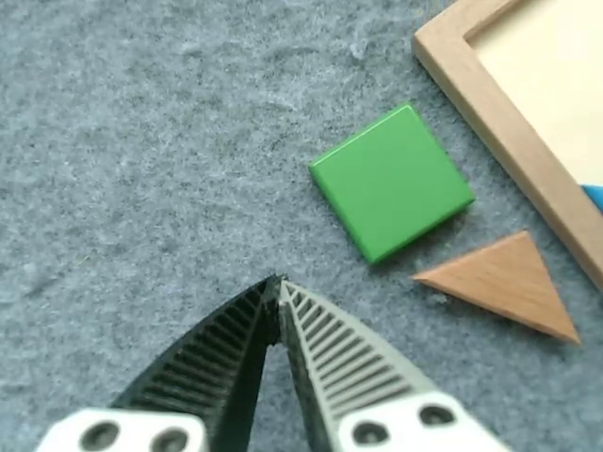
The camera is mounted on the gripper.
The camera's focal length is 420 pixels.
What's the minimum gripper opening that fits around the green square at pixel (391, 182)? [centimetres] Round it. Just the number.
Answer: 4
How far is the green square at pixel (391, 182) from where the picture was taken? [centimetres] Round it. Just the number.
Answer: 12
